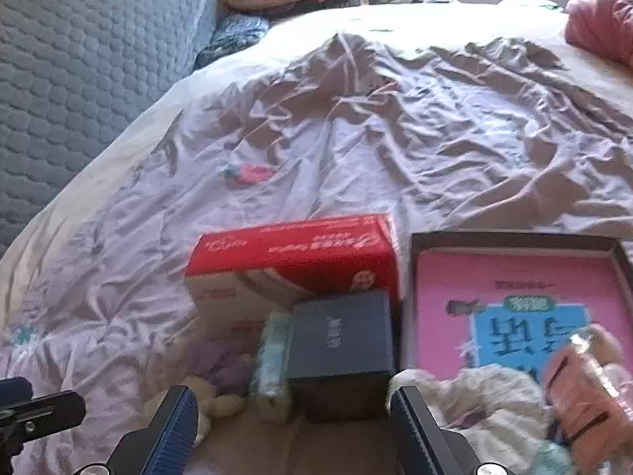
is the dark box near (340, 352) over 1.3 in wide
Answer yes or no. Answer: yes
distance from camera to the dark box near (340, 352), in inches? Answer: 10.9 in
